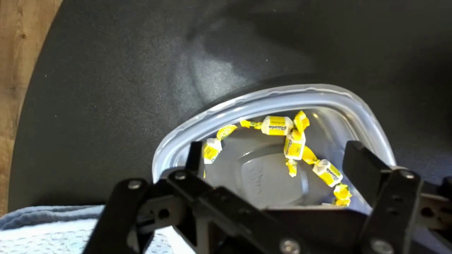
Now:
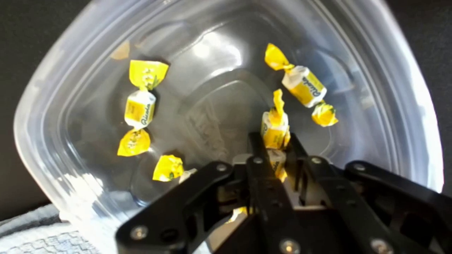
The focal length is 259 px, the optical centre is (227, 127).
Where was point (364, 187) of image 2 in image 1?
on the gripper
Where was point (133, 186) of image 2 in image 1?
hidden
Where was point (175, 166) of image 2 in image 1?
hidden
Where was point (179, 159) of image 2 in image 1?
hidden
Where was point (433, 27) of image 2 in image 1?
[420, 162]
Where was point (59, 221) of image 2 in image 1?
hidden
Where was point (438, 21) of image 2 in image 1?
[424, 160]
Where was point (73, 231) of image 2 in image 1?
hidden
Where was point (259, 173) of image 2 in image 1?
on the gripper
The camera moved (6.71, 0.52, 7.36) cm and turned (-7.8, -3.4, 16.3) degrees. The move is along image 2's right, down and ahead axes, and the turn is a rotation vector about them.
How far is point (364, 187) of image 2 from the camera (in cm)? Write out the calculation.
Match in image 1: it moves with the camera, so can't triangulate
Depth: about 11.6 cm
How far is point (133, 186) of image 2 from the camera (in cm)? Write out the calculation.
Match in image 1: hidden, so can't triangulate
Depth: about 19.4 cm
